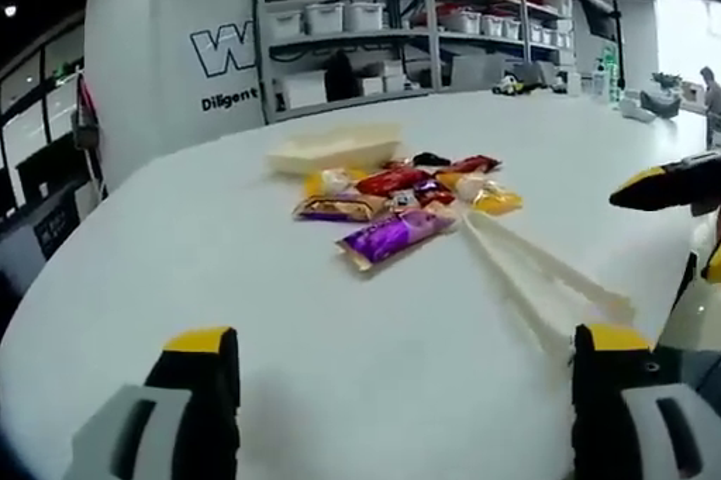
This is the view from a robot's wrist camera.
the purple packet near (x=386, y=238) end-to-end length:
2.8 inches
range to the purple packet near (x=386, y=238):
7.8 inches
